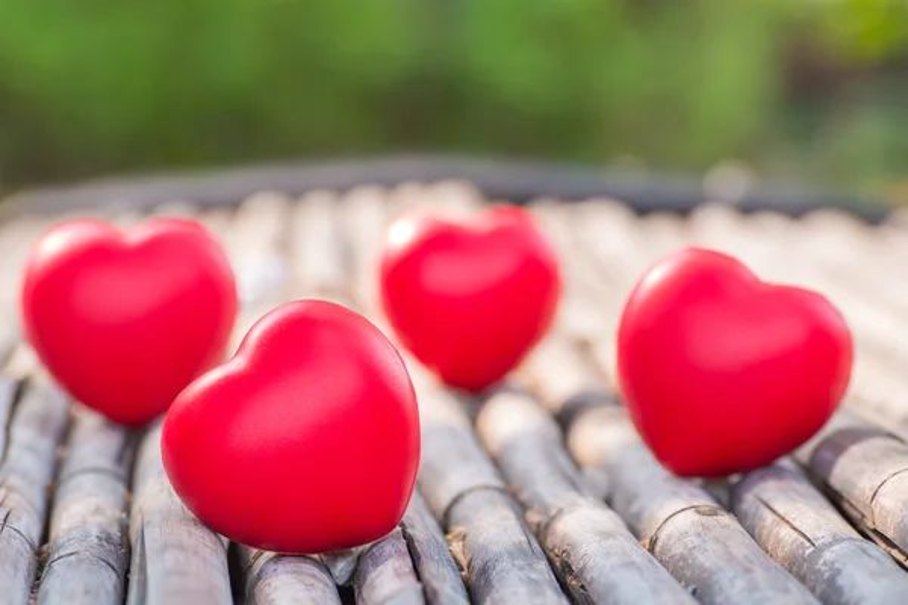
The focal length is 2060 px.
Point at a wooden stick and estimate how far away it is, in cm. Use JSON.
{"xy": [680, 519], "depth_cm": 60.2}
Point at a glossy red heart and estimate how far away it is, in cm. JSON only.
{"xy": [298, 434], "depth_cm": 56.6}
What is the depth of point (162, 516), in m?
0.590
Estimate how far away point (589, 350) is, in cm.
80.5
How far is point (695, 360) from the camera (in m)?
0.635
